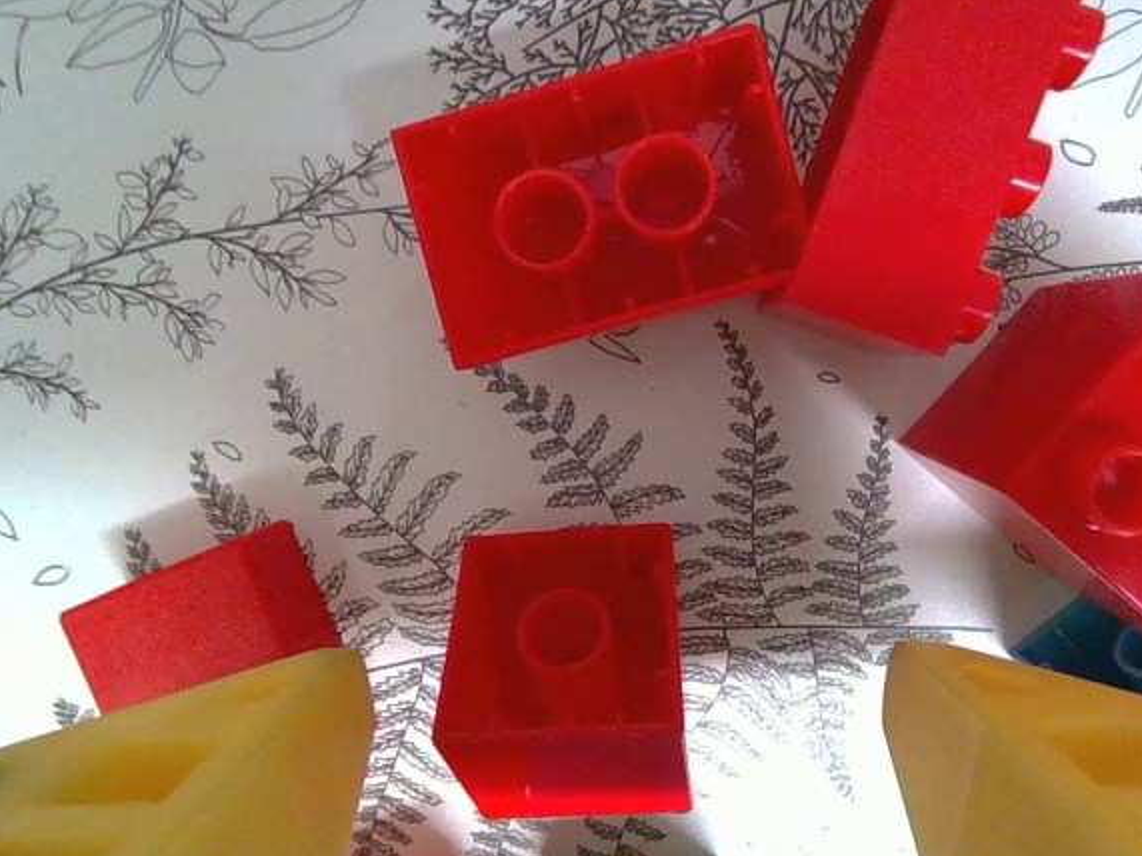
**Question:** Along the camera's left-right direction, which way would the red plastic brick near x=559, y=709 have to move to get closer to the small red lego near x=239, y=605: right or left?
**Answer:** left

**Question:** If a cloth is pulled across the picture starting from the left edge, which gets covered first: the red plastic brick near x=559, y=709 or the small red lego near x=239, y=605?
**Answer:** the small red lego

